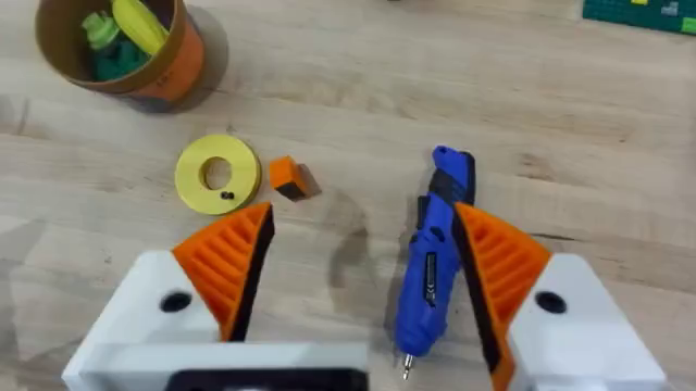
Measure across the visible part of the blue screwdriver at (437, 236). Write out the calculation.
Real size ≈ 22.1 cm
Opposite edges: (411, 367), (455, 151)
Size in the image = √((455 − 411)² + (367 − 151)²) = 220 px
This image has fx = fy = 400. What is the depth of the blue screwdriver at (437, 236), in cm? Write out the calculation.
Distance from the camera = focal length × real size / size in the image = 400 × 22.1 / 220 = 40.2 cm
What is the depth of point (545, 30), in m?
0.45
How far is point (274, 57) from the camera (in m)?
0.46
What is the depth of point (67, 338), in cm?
42.2
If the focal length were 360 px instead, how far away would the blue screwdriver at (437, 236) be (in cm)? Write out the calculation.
Distance from the camera = focal length × real size / size in the image = 360 × 22.1 / 220 = 36.2 cm
